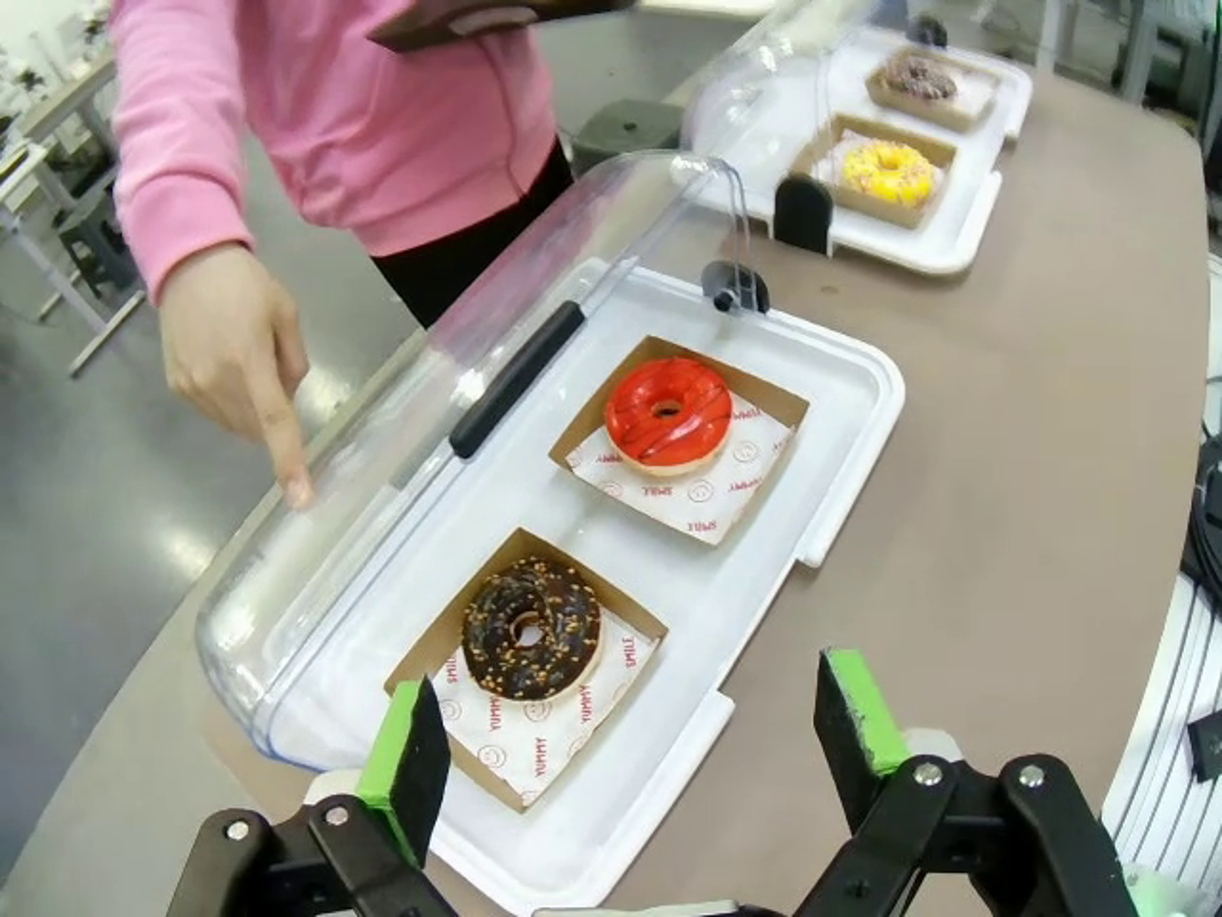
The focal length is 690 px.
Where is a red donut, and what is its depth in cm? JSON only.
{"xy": [669, 411], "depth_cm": 49.1}
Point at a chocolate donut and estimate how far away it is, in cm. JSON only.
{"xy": [541, 593], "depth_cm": 42.8}
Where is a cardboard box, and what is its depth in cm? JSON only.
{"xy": [434, 648], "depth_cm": 44.2}
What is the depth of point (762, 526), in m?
0.460
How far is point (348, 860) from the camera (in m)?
0.080
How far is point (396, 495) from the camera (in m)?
0.307
